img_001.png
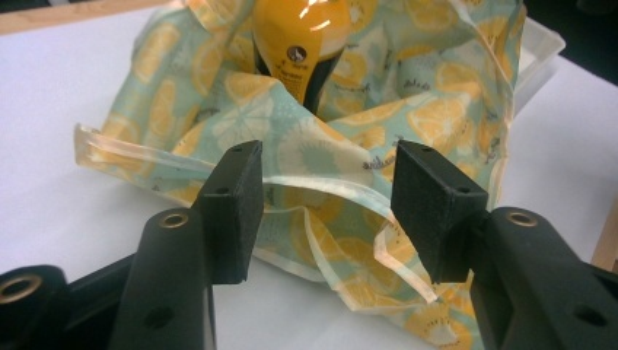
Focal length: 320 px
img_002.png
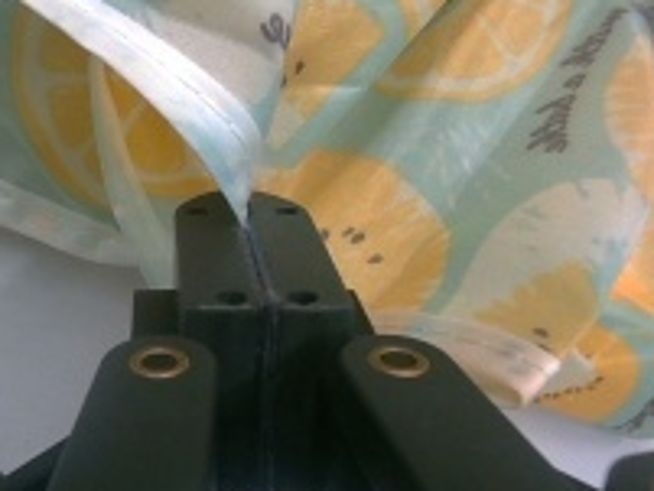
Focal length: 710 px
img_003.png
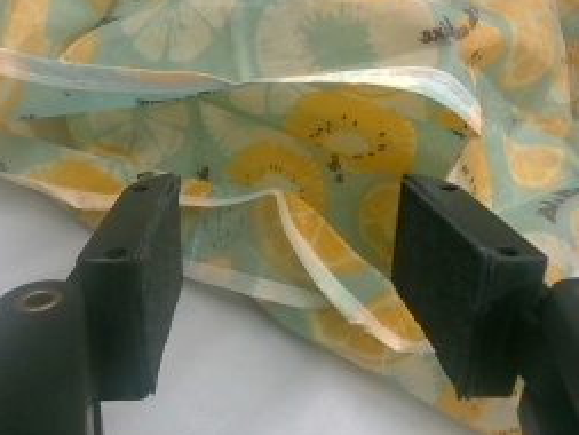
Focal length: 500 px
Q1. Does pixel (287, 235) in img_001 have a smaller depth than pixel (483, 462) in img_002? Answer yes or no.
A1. No.

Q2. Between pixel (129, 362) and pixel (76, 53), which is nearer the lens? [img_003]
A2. Pixel (129, 362).

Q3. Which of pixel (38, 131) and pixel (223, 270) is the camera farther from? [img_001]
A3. Pixel (38, 131).

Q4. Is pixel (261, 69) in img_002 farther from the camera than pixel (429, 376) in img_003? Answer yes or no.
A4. No.

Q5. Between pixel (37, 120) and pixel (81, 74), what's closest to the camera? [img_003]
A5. Pixel (81, 74).

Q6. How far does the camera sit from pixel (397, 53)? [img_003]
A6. 0.145 m.

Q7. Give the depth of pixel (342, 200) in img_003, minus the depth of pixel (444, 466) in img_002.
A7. 0.122 m.

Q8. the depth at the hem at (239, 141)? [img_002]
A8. 0.116 m.

